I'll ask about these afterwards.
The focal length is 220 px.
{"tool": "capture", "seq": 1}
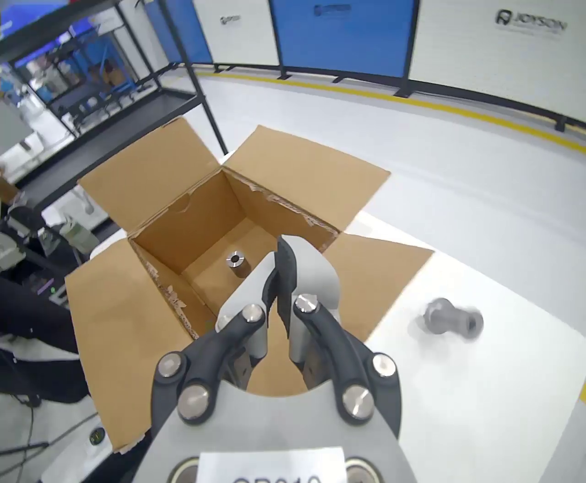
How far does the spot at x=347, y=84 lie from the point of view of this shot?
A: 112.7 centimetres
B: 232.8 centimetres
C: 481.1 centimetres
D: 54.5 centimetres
B
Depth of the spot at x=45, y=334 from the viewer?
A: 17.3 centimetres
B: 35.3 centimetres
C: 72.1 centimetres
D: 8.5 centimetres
C
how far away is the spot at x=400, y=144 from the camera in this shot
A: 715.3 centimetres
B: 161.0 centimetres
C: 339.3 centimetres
B
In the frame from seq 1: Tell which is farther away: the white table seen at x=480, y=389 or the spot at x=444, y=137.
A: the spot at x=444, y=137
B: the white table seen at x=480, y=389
A
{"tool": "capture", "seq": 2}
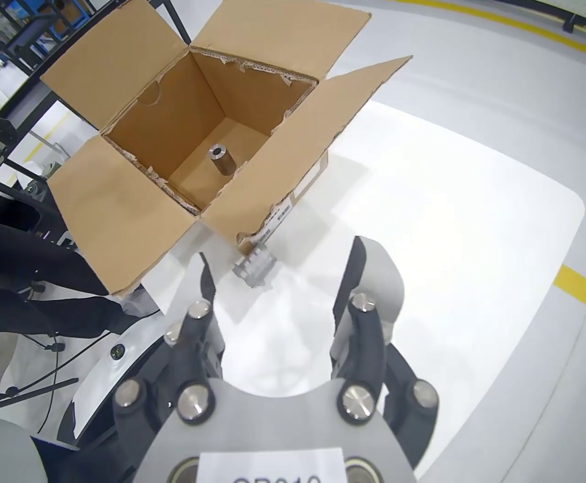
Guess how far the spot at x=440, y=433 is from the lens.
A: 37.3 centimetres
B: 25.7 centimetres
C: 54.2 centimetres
B
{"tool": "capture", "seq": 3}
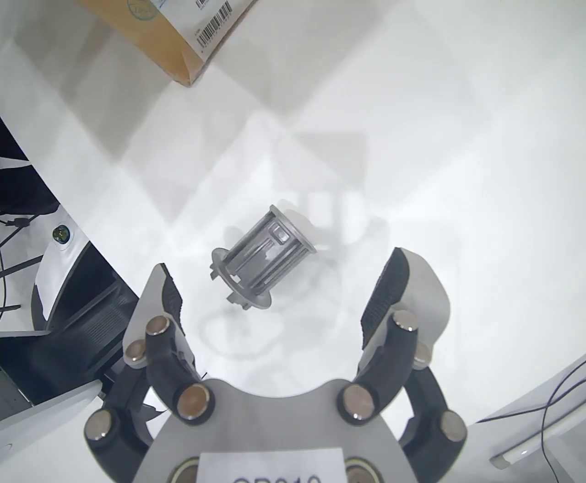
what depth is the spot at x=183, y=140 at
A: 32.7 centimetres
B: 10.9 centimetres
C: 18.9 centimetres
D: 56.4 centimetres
C
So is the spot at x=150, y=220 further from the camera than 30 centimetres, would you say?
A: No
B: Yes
A
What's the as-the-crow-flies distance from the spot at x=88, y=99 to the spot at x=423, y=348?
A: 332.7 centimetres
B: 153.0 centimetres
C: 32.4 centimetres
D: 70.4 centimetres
C
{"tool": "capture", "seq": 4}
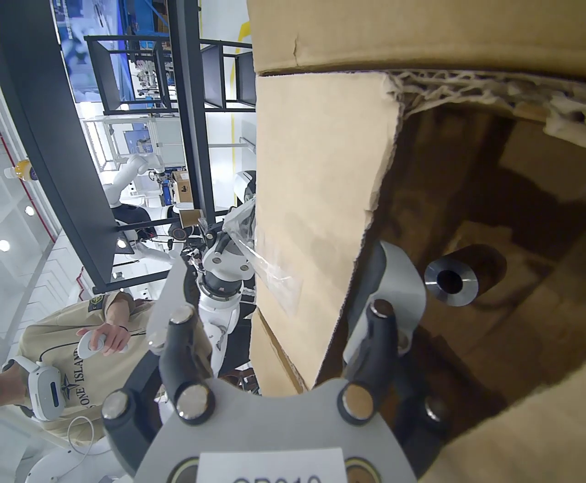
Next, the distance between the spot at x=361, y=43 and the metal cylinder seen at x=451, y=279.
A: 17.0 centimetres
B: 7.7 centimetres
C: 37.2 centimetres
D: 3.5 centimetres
A
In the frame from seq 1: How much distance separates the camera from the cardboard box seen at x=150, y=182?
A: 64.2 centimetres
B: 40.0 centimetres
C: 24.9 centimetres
B
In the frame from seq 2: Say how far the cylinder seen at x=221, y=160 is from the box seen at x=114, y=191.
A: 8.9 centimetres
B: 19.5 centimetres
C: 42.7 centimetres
B
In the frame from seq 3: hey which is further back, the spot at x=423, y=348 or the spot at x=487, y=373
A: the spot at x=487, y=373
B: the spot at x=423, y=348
A
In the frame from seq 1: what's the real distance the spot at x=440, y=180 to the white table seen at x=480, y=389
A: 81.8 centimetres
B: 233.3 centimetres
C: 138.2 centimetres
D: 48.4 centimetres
C
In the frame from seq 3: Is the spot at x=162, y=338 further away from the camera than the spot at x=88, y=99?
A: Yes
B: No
B
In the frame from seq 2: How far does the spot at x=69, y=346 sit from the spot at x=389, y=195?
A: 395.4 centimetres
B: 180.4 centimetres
B
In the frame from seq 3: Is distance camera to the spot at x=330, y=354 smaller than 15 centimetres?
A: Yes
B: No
B
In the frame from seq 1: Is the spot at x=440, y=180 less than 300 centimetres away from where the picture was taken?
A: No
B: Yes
B
